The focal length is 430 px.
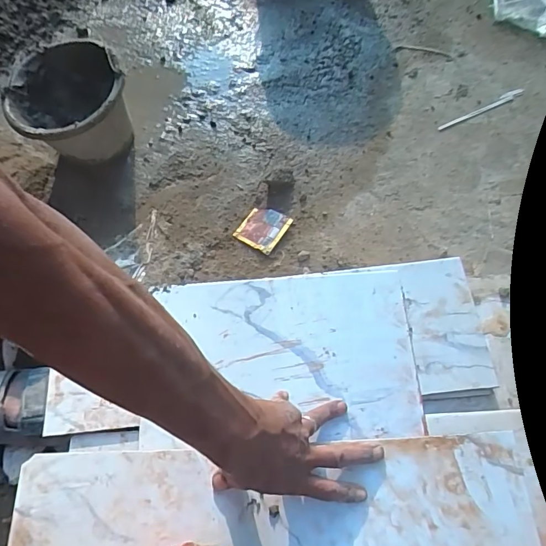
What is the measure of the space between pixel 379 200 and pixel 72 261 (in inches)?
28.77

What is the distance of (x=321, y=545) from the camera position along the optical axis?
400 millimetres

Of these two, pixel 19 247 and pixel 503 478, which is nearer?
pixel 19 247

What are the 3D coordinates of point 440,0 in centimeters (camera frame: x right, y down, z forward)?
(42.5, -69.0, 109.4)

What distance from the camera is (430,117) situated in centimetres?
93.4

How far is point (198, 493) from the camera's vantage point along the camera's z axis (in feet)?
1.381

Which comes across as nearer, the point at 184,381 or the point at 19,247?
the point at 19,247

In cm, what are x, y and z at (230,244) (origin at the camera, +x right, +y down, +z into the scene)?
(-8.0, -5.3, 81.0)

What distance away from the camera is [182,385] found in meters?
0.257

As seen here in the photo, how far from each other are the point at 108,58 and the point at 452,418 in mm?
827

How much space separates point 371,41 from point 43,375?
1.012 metres

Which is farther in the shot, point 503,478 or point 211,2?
point 211,2

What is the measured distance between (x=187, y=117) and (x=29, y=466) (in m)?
0.759

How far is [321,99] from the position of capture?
38.29 inches

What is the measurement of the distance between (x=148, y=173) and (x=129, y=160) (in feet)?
0.188

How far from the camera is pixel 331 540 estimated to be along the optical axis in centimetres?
40.2

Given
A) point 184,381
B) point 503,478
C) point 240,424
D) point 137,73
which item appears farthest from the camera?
point 137,73

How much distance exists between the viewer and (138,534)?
412 mm

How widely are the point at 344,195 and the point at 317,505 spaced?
588 mm

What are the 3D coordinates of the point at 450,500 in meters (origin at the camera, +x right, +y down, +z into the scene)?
(0.168, 0.216, 0.409)

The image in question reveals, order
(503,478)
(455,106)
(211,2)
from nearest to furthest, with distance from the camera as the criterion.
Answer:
(503,478)
(455,106)
(211,2)

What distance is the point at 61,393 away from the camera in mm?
487

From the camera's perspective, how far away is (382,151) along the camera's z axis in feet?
2.945
